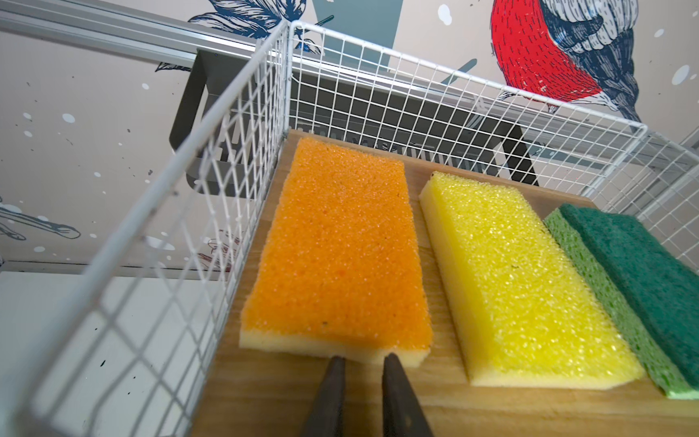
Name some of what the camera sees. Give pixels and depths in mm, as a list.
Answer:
- yellow sponge [518,276]: 130 mm
- orange sponge [340,246]: 118 mm
- dark green sponge [670,284]: 154 mm

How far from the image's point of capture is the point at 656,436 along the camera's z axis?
11.5 cm

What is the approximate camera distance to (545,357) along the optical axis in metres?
0.105

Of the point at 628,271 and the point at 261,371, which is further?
the point at 628,271

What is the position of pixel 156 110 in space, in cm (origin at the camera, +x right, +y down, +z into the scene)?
(-26.2, -13.9, 38.3)

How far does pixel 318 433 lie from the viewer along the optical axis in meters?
0.064

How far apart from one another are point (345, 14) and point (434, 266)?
12.40 inches

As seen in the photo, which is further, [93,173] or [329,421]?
[93,173]

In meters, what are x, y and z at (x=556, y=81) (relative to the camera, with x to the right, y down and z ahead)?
(0.313, -0.193, 0.389)

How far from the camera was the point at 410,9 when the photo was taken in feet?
1.065

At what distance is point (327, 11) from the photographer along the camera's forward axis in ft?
1.059

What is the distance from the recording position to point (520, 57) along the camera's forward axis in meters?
0.366

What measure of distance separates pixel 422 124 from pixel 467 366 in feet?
0.970

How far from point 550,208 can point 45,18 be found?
20.00 inches

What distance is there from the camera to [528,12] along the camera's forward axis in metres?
0.331

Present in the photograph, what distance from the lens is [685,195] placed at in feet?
1.560

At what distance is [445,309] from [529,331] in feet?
0.119

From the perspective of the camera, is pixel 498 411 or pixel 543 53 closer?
pixel 498 411
